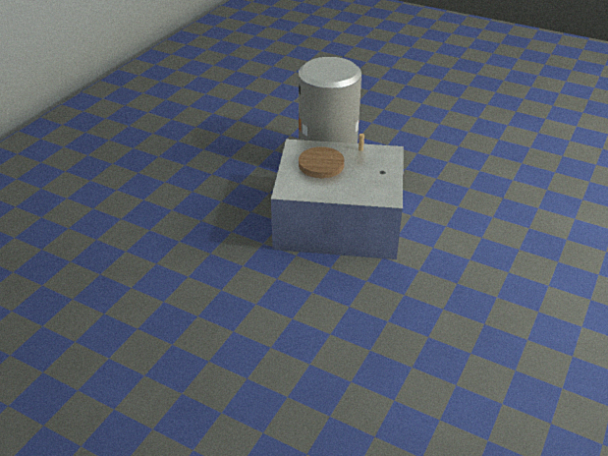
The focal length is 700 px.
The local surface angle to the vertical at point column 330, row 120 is 0 degrees.
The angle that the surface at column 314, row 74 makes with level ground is 1 degree.
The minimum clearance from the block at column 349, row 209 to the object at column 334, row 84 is 0.6 in.
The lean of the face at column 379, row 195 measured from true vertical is 90 degrees.
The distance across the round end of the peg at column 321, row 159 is 1.8 in.
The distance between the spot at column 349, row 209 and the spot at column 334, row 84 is 5.6 in.
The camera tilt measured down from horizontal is 39 degrees.
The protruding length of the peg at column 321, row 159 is 0.3 in.
